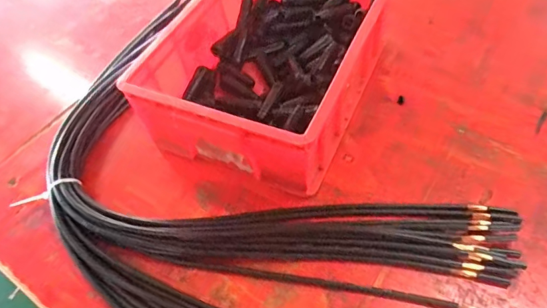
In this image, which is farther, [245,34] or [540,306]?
[245,34]

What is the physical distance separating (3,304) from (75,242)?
1088 mm

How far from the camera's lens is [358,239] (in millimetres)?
562

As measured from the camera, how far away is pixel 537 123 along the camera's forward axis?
25.55 inches

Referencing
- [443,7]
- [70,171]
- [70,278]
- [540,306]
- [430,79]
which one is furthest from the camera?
[443,7]

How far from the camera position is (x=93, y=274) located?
581 mm

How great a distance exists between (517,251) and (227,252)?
38.0cm

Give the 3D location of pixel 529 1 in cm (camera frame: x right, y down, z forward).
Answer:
(52.4, -31.2, 81.8)

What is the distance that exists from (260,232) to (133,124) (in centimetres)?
30.7

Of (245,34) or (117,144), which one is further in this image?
(245,34)

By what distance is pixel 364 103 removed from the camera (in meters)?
0.70

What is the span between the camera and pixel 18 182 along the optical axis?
69.9 centimetres

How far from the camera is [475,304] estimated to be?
0.51 metres

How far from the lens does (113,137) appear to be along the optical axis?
28.02 inches

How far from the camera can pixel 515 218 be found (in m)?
0.55

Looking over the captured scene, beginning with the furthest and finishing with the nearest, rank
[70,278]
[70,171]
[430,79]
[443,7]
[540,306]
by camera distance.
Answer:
[443,7] > [430,79] > [70,171] > [70,278] > [540,306]

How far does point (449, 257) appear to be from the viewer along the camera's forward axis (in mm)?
537

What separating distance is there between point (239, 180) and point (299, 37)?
0.29 metres

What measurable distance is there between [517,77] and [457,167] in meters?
0.23

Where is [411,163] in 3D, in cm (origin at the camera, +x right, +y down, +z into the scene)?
(21.2, 1.4, 62.9)

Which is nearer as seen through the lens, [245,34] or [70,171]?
[70,171]

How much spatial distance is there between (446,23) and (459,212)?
0.42 m

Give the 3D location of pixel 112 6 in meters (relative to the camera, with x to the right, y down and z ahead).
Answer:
(-0.357, -0.328, 0.940)
